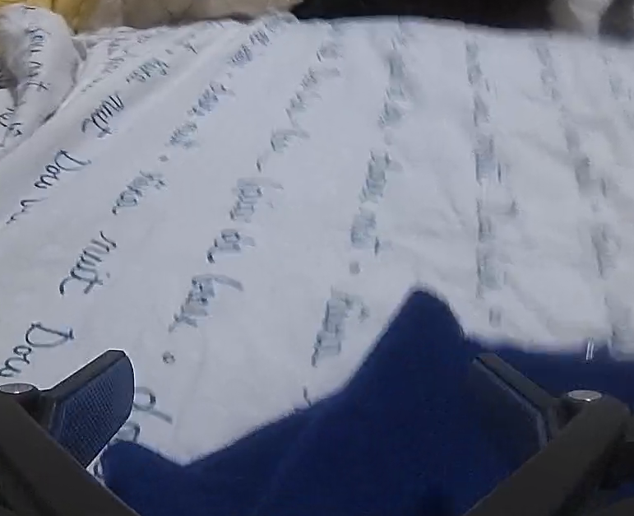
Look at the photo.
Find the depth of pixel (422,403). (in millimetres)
I'd estimate 206 millimeters.

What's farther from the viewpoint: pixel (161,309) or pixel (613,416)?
The more distant is pixel (161,309).

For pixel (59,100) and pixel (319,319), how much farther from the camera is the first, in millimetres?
Estimated 148 millimeters.

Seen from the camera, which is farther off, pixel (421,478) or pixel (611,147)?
It's pixel (611,147).

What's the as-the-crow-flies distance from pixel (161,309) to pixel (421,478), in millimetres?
roughly 145 millimeters

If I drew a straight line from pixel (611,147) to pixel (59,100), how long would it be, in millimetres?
Approximately 397 millimeters.

